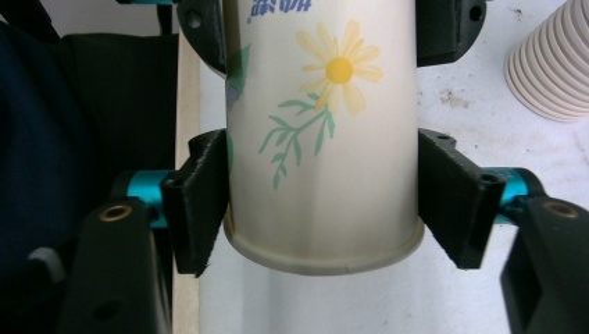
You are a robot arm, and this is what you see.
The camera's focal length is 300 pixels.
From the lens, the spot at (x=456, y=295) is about 17.0 centimeters away.
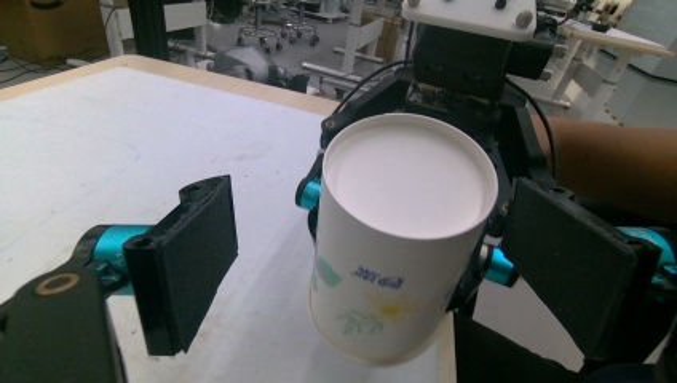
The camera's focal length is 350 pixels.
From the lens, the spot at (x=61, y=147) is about 34.1 centimeters away.
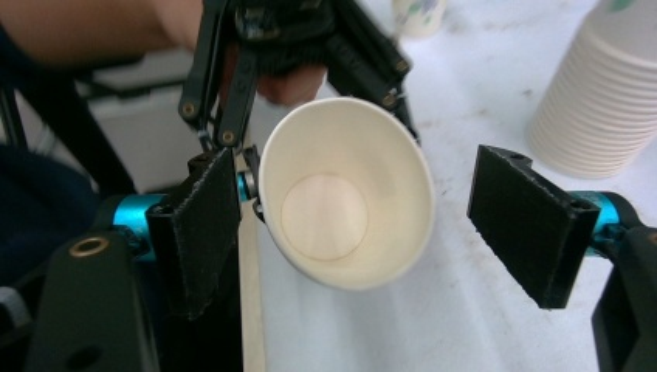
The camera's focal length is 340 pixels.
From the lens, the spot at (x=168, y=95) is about 146.6 centimeters away.
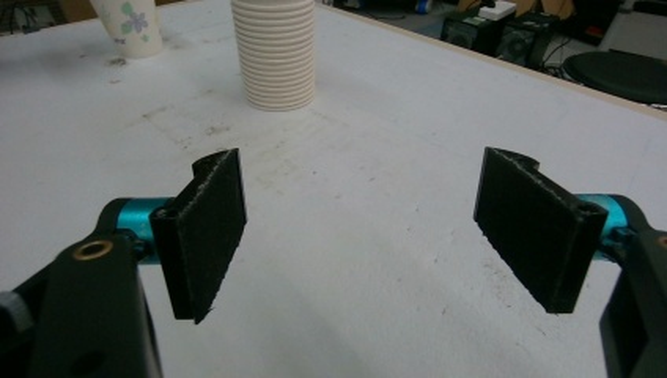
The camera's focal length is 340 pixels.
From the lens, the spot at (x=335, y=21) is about 53.5 centimeters away.
